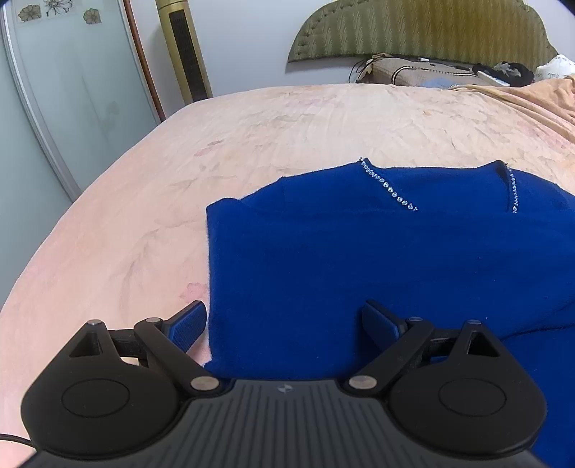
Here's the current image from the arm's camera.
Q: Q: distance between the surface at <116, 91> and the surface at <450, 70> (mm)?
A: Around 1519 mm, point to point.
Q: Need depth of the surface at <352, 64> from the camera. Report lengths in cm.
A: I'd say 113.9 cm.
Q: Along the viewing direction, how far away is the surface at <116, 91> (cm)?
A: It's about 90.4 cm away.
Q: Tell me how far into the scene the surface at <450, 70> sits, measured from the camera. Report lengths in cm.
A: About 87.3 cm.
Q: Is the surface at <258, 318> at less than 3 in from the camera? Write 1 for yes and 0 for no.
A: 0
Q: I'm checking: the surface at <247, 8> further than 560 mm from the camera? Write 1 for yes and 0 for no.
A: 1
